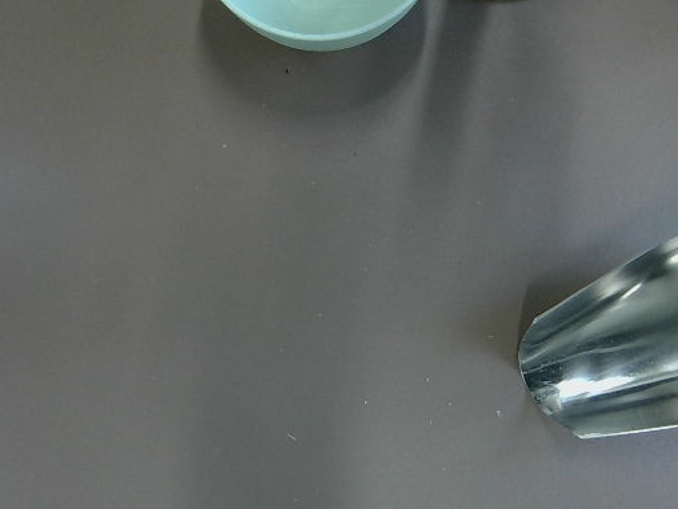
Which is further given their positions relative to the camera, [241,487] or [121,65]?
[121,65]

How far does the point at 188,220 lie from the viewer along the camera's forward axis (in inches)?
14.49

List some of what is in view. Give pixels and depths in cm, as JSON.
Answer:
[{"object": "metal scoop", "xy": [654, 335], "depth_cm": 32.7}]

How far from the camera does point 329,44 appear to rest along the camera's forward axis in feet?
1.070

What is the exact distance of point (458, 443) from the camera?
0.349m

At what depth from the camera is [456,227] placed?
35.9 cm

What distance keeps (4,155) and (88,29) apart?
0.301 ft

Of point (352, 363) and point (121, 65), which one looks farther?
point (121, 65)

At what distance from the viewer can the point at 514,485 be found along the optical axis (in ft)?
1.133

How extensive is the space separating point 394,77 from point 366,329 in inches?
5.93

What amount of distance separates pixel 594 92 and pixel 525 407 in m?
0.188

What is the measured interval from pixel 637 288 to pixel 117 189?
30.3 centimetres

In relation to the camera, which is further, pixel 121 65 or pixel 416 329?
pixel 121 65

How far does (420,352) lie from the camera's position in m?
0.354

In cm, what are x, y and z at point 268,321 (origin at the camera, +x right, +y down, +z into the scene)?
(-4.1, 3.9, 36.0)

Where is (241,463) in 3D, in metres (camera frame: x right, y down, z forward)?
(-0.056, 0.120, 0.354)

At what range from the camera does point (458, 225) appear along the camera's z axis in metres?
0.359

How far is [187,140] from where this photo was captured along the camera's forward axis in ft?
1.222
